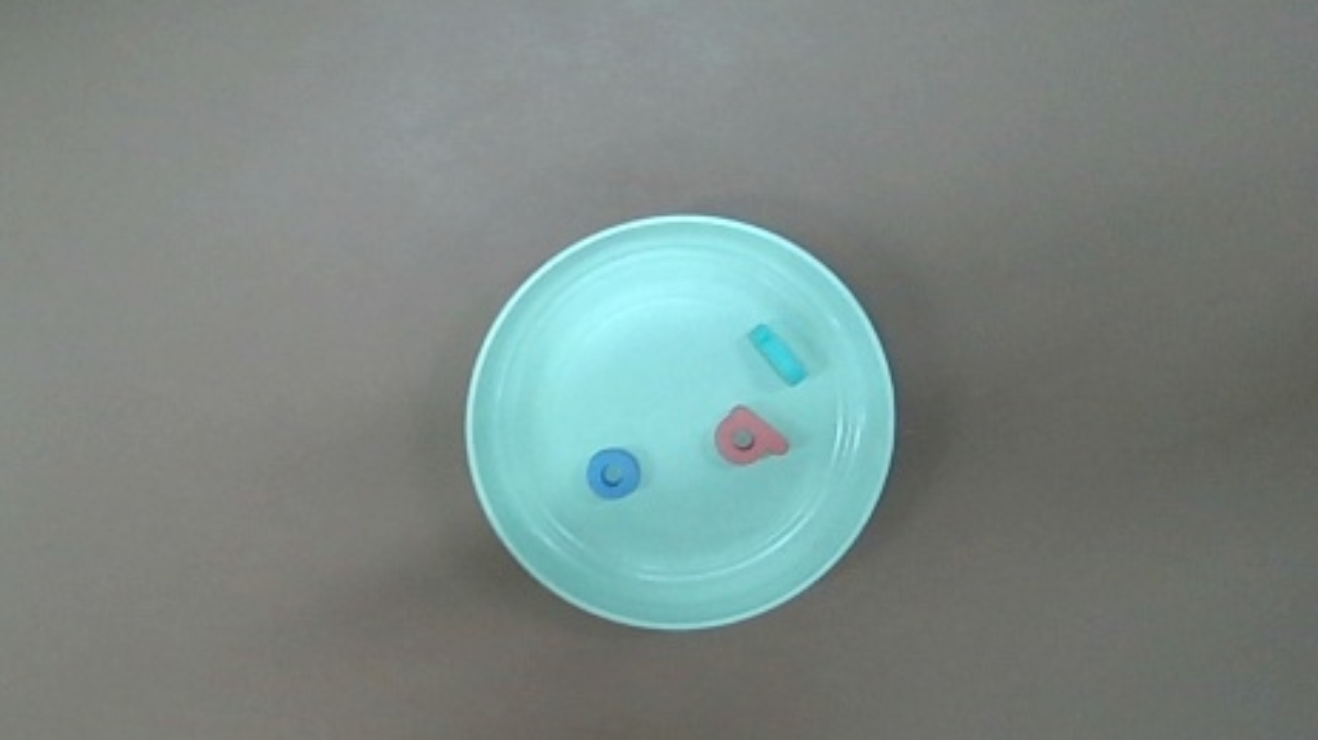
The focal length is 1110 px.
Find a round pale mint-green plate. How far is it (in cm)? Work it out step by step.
Location: (619, 345)
Endpoints: (468, 422), (892, 422)
Apparent size = 892 - 468 = 424 px
Real size ≈ 19.5 cm
Depth = focal length · real size / apparent size = 1110 · 19.5 / 424 = 51.0 cm
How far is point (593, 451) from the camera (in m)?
0.538
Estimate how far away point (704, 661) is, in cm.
56.5
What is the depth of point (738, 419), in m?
0.525
